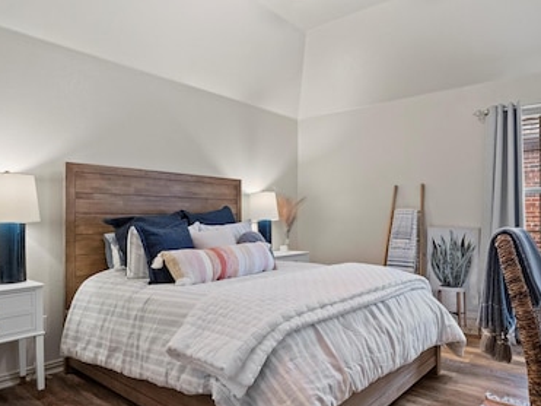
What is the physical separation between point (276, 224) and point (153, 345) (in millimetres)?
3034

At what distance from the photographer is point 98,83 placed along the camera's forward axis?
3.65 meters

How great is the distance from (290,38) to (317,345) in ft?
12.3

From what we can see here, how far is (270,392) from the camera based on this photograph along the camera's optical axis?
164 centimetres

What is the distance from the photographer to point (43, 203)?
11.0ft

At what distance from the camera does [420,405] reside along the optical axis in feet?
7.60

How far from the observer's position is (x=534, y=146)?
3.62 m

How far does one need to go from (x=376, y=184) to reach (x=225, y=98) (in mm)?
2004

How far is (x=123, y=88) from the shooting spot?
380 centimetres

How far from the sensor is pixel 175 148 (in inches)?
164

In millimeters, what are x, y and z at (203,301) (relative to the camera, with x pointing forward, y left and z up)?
(2127, 329, -515)

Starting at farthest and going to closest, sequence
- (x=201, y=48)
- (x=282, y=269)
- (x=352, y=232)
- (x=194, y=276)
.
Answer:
1. (x=352, y=232)
2. (x=201, y=48)
3. (x=282, y=269)
4. (x=194, y=276)

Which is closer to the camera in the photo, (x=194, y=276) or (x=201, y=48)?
(x=194, y=276)

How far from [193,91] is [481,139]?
9.86 ft

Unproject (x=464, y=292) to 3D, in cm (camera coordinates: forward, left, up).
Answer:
(380, -201, -93)

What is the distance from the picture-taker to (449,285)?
12.8 ft

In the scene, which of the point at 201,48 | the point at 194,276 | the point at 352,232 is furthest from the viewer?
the point at 352,232

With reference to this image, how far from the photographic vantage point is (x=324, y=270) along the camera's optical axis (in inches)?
110

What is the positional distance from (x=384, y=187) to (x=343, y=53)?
63.3 inches

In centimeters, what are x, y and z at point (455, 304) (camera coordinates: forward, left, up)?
(393, -198, -108)

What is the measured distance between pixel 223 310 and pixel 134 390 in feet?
3.36

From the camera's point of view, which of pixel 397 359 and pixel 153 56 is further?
pixel 153 56

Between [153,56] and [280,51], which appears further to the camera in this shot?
[280,51]
